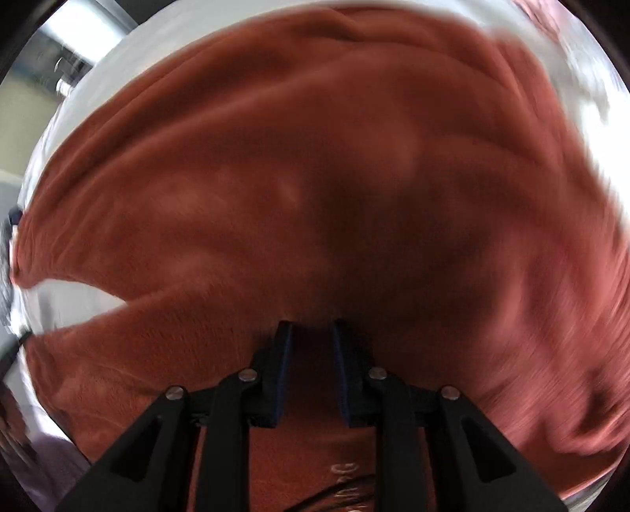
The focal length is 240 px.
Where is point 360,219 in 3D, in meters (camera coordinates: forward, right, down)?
(0.110, 0.023, -0.021)

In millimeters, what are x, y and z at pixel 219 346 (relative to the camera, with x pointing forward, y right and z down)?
(121, -51, 46)

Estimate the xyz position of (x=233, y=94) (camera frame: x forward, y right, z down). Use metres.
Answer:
(0.116, -0.049, -0.104)

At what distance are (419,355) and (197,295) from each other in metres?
0.123

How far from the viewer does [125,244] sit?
0.128m

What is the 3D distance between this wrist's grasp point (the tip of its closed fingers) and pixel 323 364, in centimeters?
2.1

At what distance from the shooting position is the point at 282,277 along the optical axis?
4.58 inches

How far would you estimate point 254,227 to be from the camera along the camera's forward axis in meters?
0.117

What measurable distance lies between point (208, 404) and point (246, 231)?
0.268 ft

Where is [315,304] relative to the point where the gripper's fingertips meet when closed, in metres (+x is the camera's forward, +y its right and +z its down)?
(-0.014, 0.000, -0.017)

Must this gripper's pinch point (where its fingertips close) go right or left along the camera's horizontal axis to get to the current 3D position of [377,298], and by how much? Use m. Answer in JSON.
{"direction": "right", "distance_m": 0.030}

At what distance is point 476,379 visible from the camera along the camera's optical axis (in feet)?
0.335

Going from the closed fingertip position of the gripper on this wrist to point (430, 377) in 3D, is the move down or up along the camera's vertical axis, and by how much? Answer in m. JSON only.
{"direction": "down", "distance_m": 0.024}

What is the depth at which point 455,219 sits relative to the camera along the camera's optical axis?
103 mm

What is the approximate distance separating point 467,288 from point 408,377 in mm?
55

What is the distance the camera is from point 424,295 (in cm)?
10.7

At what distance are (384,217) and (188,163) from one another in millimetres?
115

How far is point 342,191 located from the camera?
111 millimetres

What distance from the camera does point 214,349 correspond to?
121 mm

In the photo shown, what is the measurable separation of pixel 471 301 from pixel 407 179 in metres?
0.070

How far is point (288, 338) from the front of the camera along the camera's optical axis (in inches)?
4.03

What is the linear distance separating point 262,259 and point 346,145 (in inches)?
2.78
